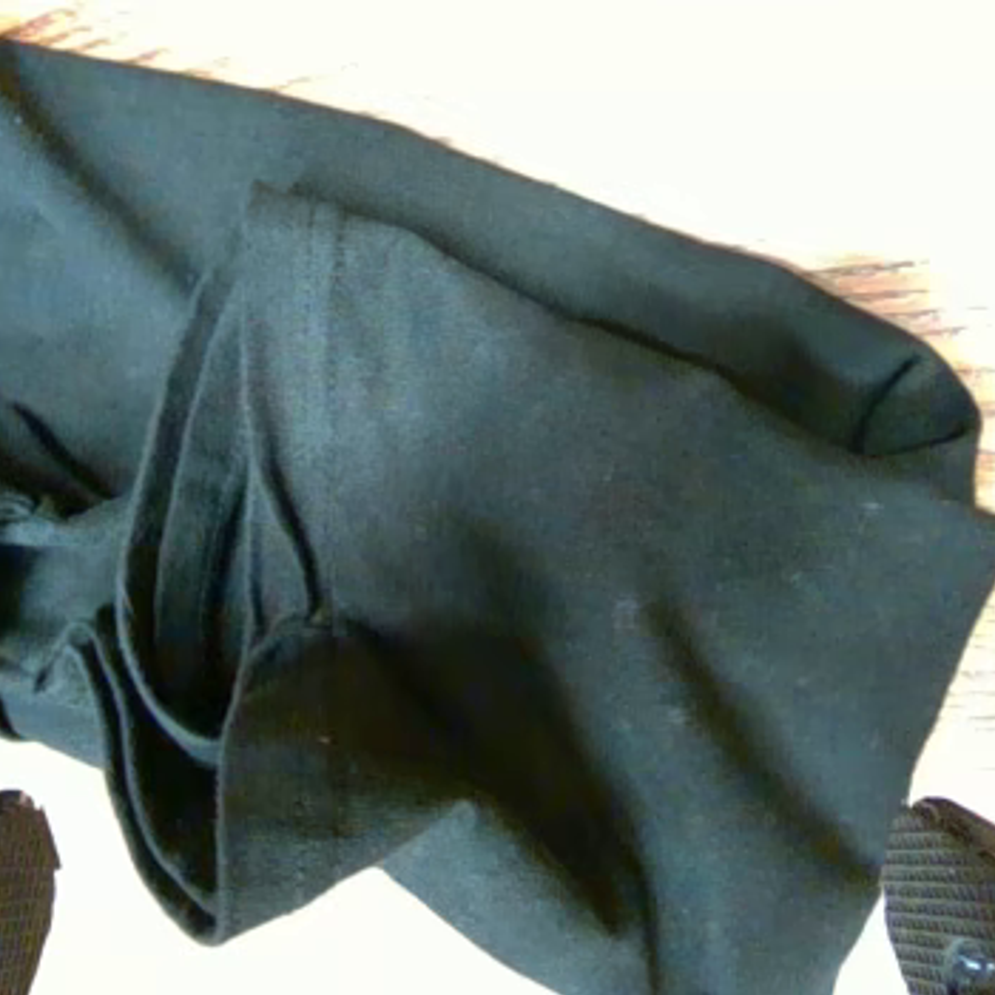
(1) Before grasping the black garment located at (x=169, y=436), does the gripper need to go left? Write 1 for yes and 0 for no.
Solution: 1
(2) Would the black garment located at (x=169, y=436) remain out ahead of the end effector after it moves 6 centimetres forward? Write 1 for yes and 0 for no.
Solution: 1
